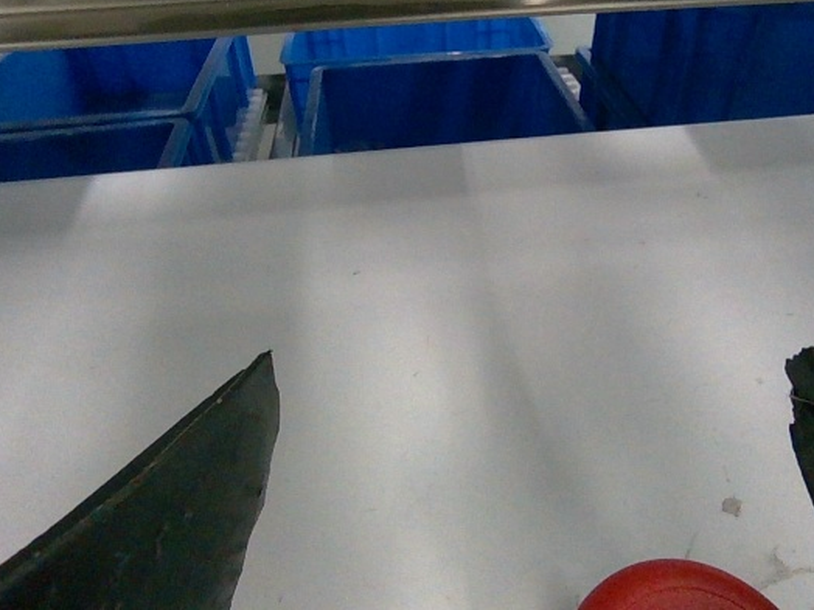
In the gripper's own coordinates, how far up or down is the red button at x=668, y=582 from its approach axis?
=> down 81 millimeters
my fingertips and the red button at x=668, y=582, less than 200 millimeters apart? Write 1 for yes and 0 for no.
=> 1
